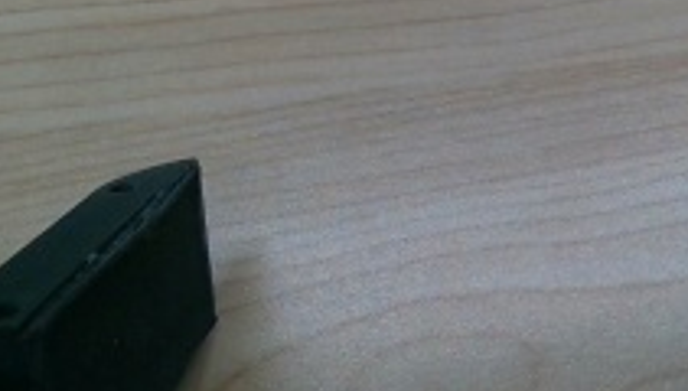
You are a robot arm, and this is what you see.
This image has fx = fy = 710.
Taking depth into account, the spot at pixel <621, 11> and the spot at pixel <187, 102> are 76 millimetres apart.
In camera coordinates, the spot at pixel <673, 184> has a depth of 103 millimetres.
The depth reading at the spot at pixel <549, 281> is 100 millimetres.
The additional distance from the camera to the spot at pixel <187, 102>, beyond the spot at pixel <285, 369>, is 20 millimetres.
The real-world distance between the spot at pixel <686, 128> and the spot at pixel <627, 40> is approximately 19 millimetres.
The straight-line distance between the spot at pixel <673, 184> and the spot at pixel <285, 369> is 64 millimetres.
